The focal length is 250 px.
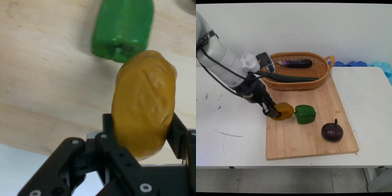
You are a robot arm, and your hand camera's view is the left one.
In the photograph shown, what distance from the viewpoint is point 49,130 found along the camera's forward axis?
287mm

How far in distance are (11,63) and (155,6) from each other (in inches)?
7.75

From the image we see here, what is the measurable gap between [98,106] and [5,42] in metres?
0.135

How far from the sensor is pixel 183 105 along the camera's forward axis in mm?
305

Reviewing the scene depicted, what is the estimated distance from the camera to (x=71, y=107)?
0.963 feet

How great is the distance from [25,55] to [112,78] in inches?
4.25

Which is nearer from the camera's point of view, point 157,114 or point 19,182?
point 157,114

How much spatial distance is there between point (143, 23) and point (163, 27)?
0.255 ft

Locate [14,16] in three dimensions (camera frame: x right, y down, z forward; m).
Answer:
(-0.102, -0.100, 0.307)

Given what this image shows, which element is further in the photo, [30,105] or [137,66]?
[30,105]

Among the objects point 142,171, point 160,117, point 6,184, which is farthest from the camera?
point 6,184

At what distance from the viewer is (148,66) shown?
0.574 feet

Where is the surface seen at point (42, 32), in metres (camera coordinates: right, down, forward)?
(-0.068, -0.081, 0.306)

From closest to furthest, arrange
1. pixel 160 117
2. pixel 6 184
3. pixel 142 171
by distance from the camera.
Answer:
pixel 142 171, pixel 160 117, pixel 6 184

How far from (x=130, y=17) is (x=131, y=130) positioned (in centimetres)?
13.3

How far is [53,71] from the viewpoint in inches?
11.78

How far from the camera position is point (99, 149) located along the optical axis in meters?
0.138

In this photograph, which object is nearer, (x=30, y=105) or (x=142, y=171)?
(x=142, y=171)

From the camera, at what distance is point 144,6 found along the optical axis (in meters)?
0.255

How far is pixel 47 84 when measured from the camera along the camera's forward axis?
0.296 m

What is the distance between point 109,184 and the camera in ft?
0.348

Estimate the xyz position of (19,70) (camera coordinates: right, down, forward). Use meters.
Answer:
(-0.093, -0.032, 0.296)

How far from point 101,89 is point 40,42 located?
94 mm
